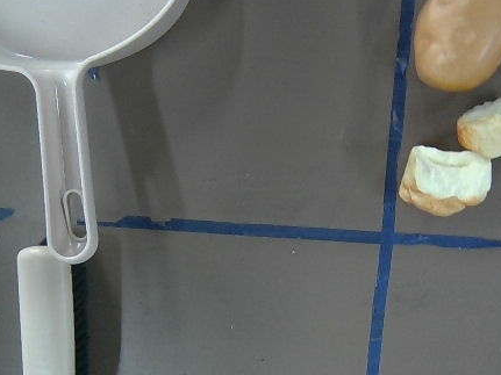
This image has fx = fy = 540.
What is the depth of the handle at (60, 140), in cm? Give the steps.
Actual span: about 12.3 cm
Endpoints: (55, 71), (71, 262)
Span in pixels = sqrt((71 - 55)^2 + (262 - 71)^2) = 192 px
Distance = focal length * actual span / span in pixels = 540 * 12.3 / 192 = 34.6 cm
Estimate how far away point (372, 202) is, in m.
0.425
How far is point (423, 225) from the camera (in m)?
0.428
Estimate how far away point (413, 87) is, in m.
0.406
